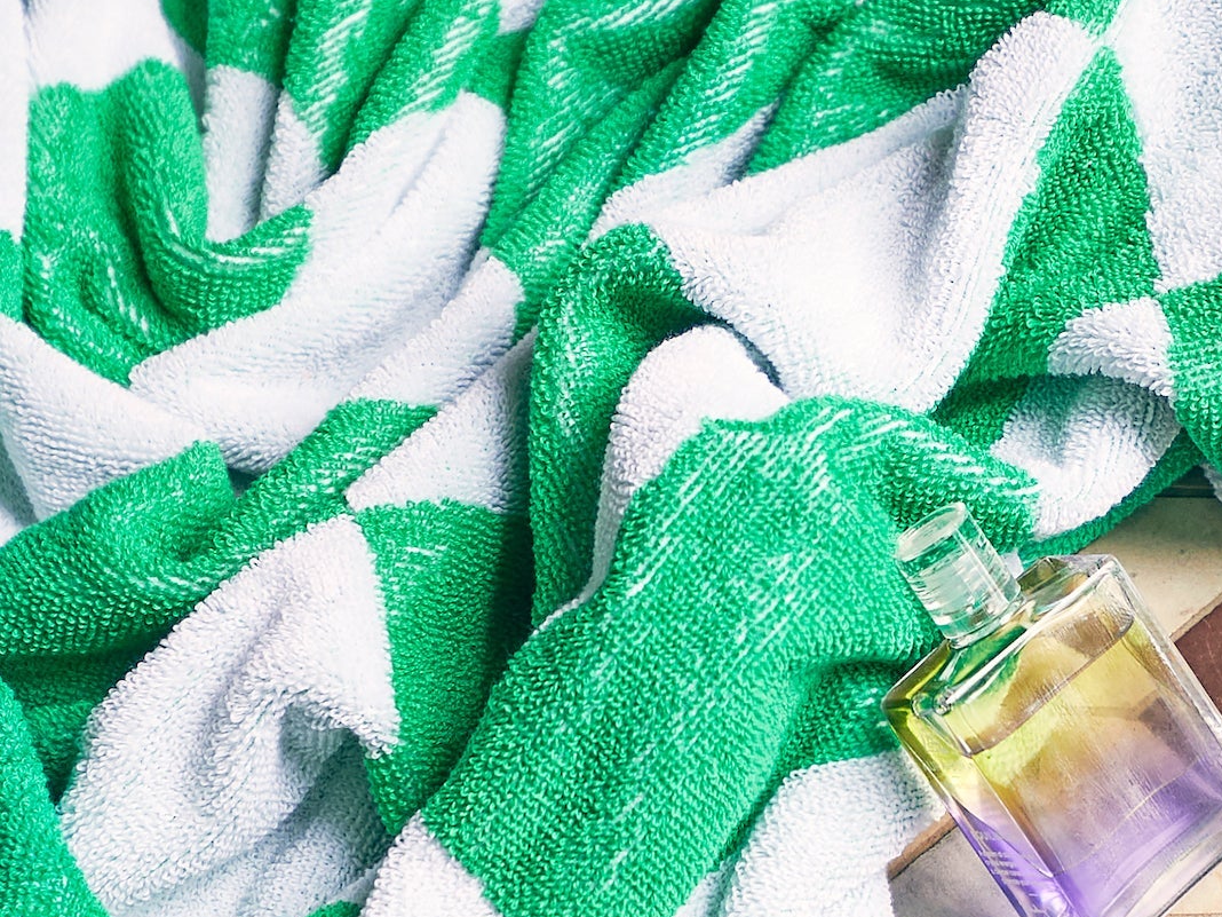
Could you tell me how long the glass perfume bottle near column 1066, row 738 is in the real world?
10.1cm or so.
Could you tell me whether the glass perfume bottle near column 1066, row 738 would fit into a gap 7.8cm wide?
yep
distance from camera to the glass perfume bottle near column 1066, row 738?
Somewhere near 70.1cm.
